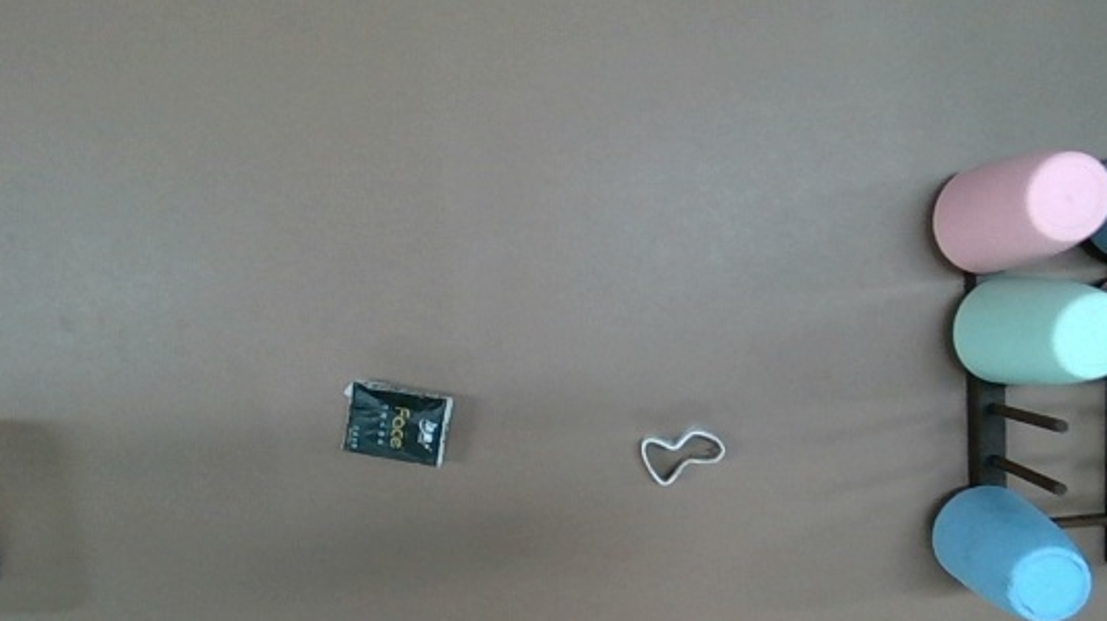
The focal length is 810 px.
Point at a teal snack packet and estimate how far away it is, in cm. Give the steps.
Position in the image: (395, 422)
Edges: (349, 413), (447, 431)
Apparent size = sqrt((447 - 349)^2 + (431 - 413)^2) = 100 px
True size ≈ 7.7 cm
Distance from the camera = focal length * true size / apparent size = 810 * 7.7 / 100 = 62.4 cm
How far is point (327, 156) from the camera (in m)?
0.589
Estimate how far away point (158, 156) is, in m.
0.590
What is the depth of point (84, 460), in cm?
63.0
